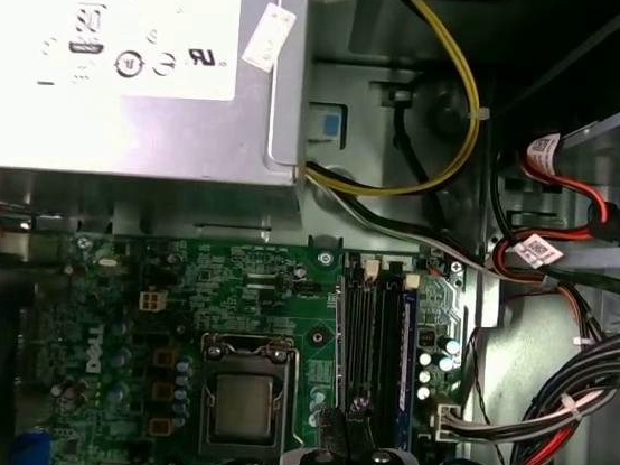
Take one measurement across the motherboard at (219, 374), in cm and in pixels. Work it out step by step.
True size ≈ 23.2 cm
Opposite edges: (34, 374), (458, 374)
Apparent size = 458 − 34 = 424 px
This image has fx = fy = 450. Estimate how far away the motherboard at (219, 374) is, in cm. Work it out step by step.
Depth = focal length × true size / apparent size = 450 × 23.2 / 424 = 24.6 cm
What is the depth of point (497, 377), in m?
0.26
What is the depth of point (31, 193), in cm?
15.0
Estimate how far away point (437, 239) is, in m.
0.24
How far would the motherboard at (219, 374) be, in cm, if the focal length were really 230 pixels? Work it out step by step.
Depth = focal length × true size / apparent size = 230 × 23.2 / 424 = 12.6 cm
